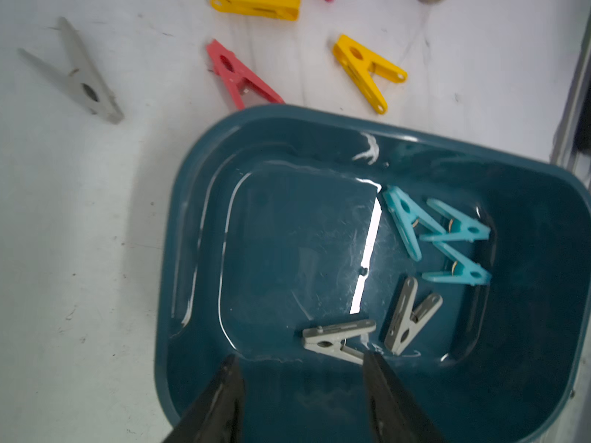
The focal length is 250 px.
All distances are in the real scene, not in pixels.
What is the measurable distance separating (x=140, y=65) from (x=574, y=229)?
0.282 m

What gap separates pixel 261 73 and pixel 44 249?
0.562 ft

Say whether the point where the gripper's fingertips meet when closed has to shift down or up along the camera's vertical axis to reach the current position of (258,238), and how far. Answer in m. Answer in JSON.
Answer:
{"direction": "up", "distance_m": 0.039}

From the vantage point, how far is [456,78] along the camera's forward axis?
19.2cm

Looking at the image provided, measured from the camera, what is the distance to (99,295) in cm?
16.2

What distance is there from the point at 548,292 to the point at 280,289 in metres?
0.179

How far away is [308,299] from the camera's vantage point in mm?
183

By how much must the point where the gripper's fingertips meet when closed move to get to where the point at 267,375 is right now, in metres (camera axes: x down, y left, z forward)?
(0.052, 0.020, 0.081)

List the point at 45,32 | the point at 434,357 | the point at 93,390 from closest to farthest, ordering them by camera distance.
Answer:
1. the point at 45,32
2. the point at 93,390
3. the point at 434,357

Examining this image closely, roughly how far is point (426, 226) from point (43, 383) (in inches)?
11.07

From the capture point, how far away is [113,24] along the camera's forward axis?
0.483 feet

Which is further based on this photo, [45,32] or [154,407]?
[154,407]

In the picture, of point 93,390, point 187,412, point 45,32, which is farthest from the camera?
point 93,390

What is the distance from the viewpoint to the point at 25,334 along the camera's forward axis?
0.512ft

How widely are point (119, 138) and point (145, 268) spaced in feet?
0.259

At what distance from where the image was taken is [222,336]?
0.561 ft

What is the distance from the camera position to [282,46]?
0.165m

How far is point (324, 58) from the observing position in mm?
171

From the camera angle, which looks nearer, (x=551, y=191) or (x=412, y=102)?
(x=551, y=191)

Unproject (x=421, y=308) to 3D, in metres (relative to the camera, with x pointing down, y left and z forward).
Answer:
(0.064, -0.100, 0.197)

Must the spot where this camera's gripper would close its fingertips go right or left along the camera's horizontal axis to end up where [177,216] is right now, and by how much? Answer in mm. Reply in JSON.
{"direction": "left", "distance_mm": 51}

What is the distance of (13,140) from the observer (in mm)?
144

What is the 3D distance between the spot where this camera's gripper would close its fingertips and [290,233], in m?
0.091

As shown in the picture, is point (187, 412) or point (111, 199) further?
point (111, 199)

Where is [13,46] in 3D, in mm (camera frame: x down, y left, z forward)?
(-93, 160, 140)

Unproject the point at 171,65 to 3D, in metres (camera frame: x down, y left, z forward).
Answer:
(-0.091, 0.078, 0.155)

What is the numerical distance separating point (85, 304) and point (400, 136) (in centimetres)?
21.1
